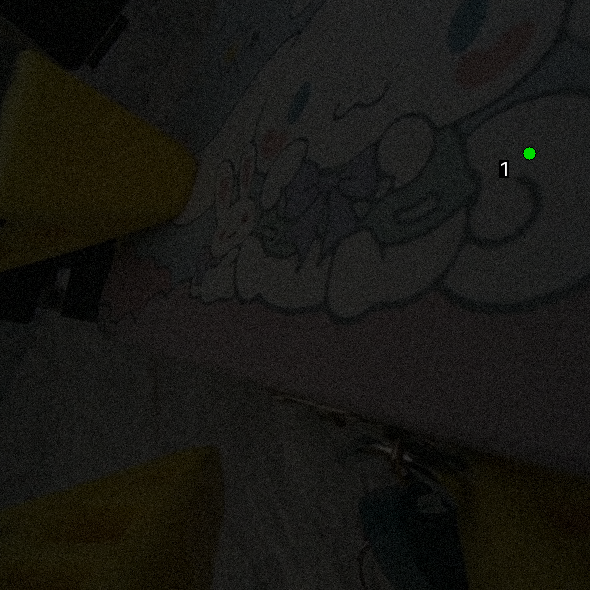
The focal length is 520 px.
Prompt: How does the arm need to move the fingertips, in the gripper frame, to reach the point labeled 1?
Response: right 0.015 m, then up 0.063 m, then back 0.027 m

